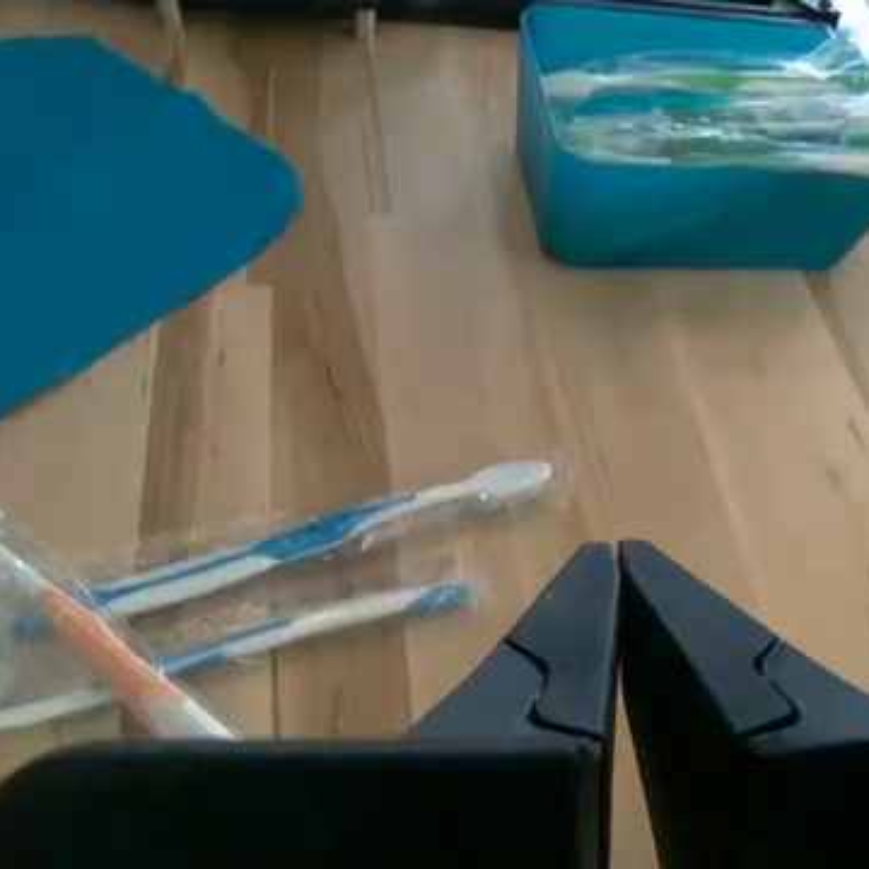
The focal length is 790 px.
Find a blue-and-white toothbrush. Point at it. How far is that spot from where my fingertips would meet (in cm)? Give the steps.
Where the fingertips would meet: pixel (627, 567), depth ≈ 10.9 cm
Blue-and-white toothbrush: pixel (512, 481), depth ≈ 29.5 cm
Forward = object depth − fingertip depth = 29.5 − 10.9 = 18.6 cm
Right of the fingertips ≈ -2.5 cm
Down from the fingertips ≈ -0.1 cm
Distance = √(forward² + right² + down²) = √(18.6² + (-2.5)² + (-0.1)²) = 18.8 cm
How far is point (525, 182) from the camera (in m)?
0.410
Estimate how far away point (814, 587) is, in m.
0.309
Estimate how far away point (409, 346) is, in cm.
33.8
